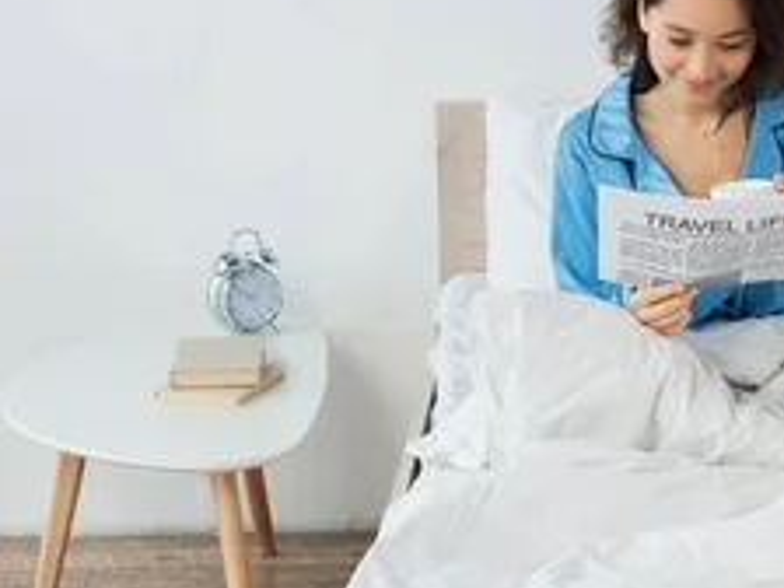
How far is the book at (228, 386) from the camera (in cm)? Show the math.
Edge pixels: (155, 391), (283, 381)
Physical span ≈ 16.0 cm
Span in the image = √((283 − 155)² + (391 − 381)²) = 128 px
Focal length ≈ 2380 px
Distance = focal length × physical span ÷ span in the image = 2380 × 16.0 ÷ 128 = 297.5 cm
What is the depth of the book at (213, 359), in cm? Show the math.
Edge pixels: (171, 363), (271, 362)
Physical span ≈ 12.5 cm
Span in the image = √((271 − 171)² + (363 − 362)²) = 100 px
Distance = focal length × physical span ÷ span in the image = 2380 × 12.5 ÷ 100 = 297.5 cm
